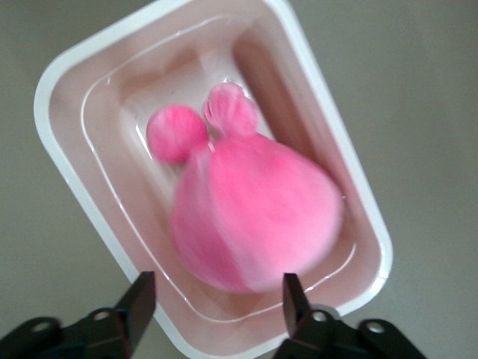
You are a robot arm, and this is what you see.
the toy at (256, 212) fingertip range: 0.10 m.
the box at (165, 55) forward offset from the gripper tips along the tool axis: 0.19 m.
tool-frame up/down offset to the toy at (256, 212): Up: 0.02 m.
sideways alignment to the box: Left: 0.07 m.
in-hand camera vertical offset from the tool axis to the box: Up: 0.18 m.
